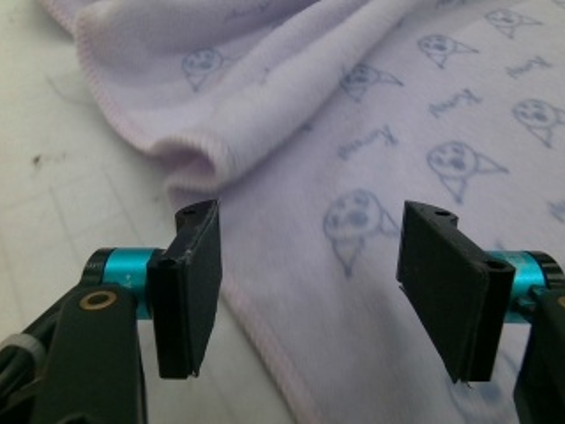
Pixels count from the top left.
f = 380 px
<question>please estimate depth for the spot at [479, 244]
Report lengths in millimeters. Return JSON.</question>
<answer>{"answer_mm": 128}</answer>
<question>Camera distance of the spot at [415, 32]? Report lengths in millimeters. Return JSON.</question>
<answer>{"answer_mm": 207}</answer>
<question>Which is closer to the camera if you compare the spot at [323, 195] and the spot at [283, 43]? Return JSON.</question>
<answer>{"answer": "spot at [323, 195]"}</answer>
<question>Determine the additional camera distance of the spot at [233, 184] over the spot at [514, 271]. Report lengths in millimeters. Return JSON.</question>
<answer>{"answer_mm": 63}</answer>
